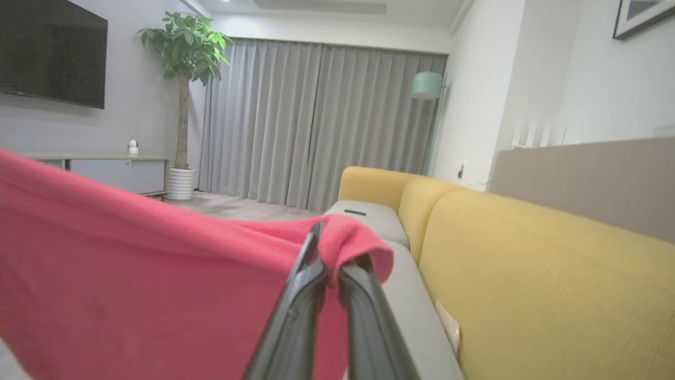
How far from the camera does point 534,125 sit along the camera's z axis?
1.397 metres

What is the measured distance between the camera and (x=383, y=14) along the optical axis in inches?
125.32

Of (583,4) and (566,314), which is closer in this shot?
(566,314)

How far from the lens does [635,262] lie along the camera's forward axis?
0.344 meters

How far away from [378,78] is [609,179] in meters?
3.023

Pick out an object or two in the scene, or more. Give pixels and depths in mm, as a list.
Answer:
- curtains (307,125): 3587 mm

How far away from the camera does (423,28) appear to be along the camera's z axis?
3.292m

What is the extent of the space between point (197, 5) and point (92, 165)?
2.474 m

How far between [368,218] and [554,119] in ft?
3.632

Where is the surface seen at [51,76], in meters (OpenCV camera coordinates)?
(-2.008, -0.804, 1.848)

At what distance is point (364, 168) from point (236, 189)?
1965 millimetres

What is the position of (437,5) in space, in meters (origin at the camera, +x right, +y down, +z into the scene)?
(1.000, -1.843, 2.868)

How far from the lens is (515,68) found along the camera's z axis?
1.456 metres

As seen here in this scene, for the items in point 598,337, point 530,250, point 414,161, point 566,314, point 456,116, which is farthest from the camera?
point 414,161

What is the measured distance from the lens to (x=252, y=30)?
140.40 inches

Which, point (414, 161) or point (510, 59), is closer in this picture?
point (510, 59)

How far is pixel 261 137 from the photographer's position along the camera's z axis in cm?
368.5

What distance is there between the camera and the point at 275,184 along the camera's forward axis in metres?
3.700
